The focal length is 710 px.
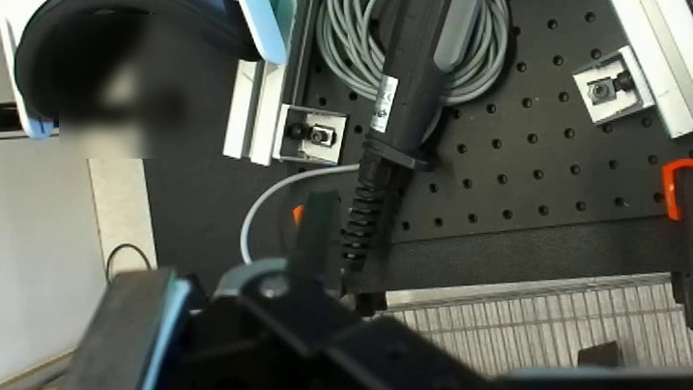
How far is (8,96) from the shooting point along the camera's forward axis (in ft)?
4.81

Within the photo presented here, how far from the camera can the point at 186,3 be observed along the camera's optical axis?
411 mm

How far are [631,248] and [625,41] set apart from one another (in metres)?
0.14

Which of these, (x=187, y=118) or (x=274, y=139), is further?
(x=187, y=118)

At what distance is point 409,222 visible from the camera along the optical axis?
53.2 cm

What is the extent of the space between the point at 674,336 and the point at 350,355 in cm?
117.1

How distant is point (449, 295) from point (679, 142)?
2.750 feet

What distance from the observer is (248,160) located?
0.59 meters

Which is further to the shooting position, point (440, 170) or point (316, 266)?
point (440, 170)

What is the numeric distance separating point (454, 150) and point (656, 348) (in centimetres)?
79.6

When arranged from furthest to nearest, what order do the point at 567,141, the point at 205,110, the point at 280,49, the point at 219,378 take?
the point at 205,110 > the point at 567,141 > the point at 280,49 > the point at 219,378

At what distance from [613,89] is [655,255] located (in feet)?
0.39

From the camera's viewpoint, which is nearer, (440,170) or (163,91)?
(440,170)

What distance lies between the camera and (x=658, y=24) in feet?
1.37

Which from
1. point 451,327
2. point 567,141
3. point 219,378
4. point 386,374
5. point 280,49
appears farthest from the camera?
point 451,327

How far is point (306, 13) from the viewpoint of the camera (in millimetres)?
524

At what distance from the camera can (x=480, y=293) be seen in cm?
123.2

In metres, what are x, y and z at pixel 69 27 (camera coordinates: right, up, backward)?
(-0.174, 0.106, -0.457)

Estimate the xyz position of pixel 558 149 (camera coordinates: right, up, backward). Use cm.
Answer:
(14.8, 3.2, -48.5)

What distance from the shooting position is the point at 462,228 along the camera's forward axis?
0.52 meters

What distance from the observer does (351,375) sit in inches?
3.54

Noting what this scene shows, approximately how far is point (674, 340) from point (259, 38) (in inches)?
37.89

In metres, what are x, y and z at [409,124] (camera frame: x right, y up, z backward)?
(0.042, 0.047, -0.470)
